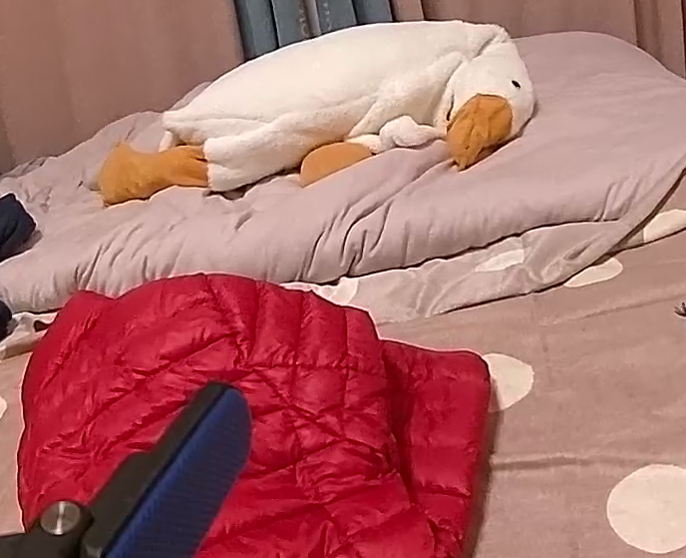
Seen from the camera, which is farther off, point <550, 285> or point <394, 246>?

Point <394, 246>

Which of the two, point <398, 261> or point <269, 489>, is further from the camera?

Point <398, 261>

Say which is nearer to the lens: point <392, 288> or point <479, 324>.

Point <479, 324>

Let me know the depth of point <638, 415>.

0.398 meters

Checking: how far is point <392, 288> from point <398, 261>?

0.045 meters

